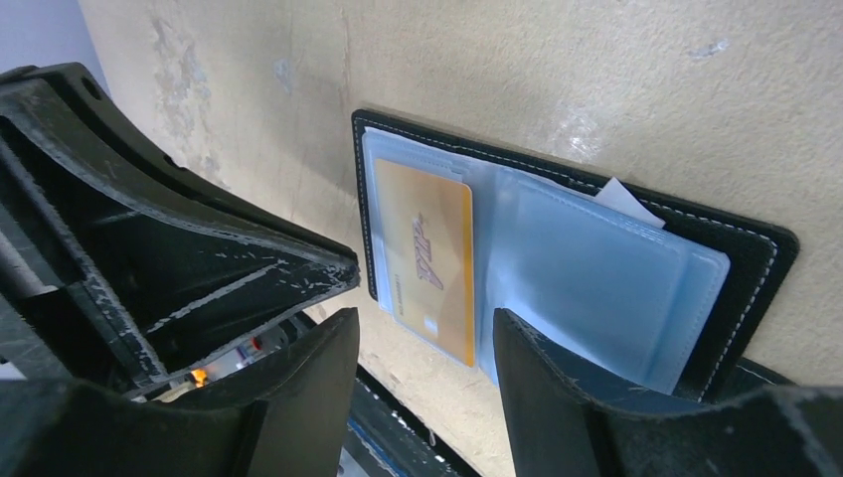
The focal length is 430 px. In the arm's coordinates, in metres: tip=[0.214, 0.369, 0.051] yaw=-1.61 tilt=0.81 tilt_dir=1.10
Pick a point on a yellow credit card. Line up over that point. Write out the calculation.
Yellow credit card: at (422, 201)
Spot straight below the gripper: (478, 285)
Offset right in the picture ≈ -0.028 m
Offset up in the picture ≈ 0.028 m
Picture right, in the arm's axes = (cos(yaw), sin(yaw)) = (cos(-1.61), sin(-1.61)) = (-0.039, -0.999)
Picture up, in the arm's axes = (-sin(yaw), cos(yaw)) = (0.999, -0.039)
Move = offset right * picture right + offset up * picture up = -0.028 * (-0.039, -0.999) + 0.028 * (0.999, -0.039) = (0.029, 0.027) m
Target = tip + move = (0.214, 0.369) + (0.029, 0.027) = (0.243, 0.396) m
Distance to move = sqrt(0.029^2 + 0.027^2) = 0.040 m
Lined up before moving (within 0.02 m)? 0.040 >= 0.02, so no
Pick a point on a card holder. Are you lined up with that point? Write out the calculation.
Card holder: at (759, 245)
Spot straight below the gripper: (478, 285)
Offset right in the picture ≈ 0.077 m
Offset up in the picture ≈ 0.045 m
Picture right, in the arm's axes = (cos(yaw), sin(yaw)) = (cos(-1.61), sin(-1.61)) = (-0.039, -0.999)
Picture up, in the arm's axes = (-sin(yaw), cos(yaw)) = (0.999, -0.039)
Move = offset right * picture right + offset up * picture up = 0.077 * (-0.039, -0.999) + 0.045 * (0.999, -0.039) = (0.042, -0.079) m
Target = tip + move = (0.214, 0.369) + (0.042, -0.079) = (0.256, 0.290) m
Distance to move = sqrt(0.042^2 + (-0.079)^2) = 0.089 m
Lined up (within 0.02 m)? 0.089 >= 0.02, so no
